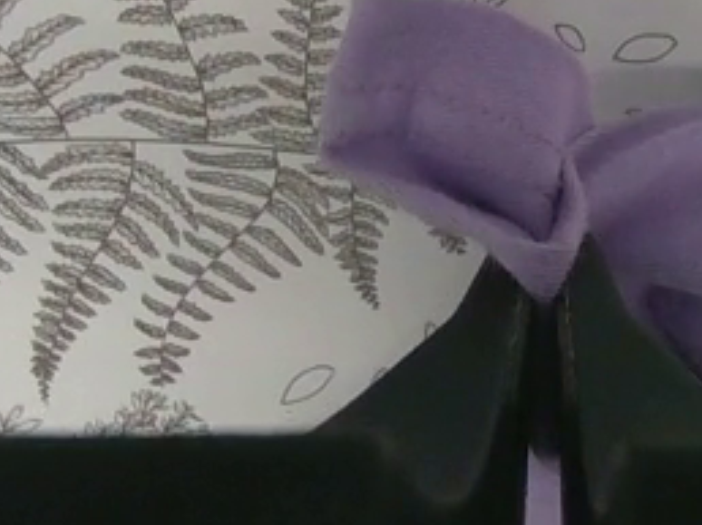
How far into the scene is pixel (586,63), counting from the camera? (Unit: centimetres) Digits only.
17.6
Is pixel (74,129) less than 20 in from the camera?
yes
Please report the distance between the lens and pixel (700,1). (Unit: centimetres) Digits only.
16.8
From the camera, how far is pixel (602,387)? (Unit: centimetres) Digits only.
9.0
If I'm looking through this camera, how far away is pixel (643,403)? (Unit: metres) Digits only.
0.086
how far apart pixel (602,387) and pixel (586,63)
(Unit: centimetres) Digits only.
9.8
